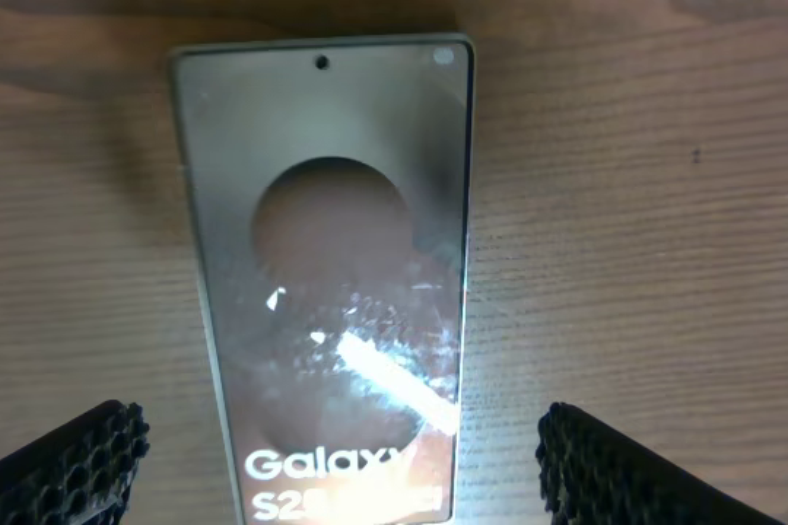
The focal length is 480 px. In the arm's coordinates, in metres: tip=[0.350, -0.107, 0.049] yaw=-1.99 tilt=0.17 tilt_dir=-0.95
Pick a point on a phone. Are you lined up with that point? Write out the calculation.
Phone: pixel (326, 263)
Spot straight below the gripper: (325, 324)
Gap right in the image ~ 0.000 m
Gap up in the image ~ 0.020 m
Image right, in the arm's axes = (cos(yaw), sin(yaw)) = (cos(-1.99), sin(-1.99)) = (-0.407, -0.913)
Image up, in the arm's axes = (-sin(yaw), cos(yaw)) = (0.913, -0.407)
Move = gap right * image right + gap up * image up = 0.000 * (-0.407, -0.913) + 0.020 * (0.913, -0.407) = (0.018, -0.008) m
Goal = tip + move = (0.350, -0.107) + (0.018, -0.008) = (0.368, -0.115) m
Length of the move = sqrt(0.018**2 + (-0.008)**2) = 0.01970 m
Lined up (within 0.02 m)? 0.01970 < 0.02, so yes
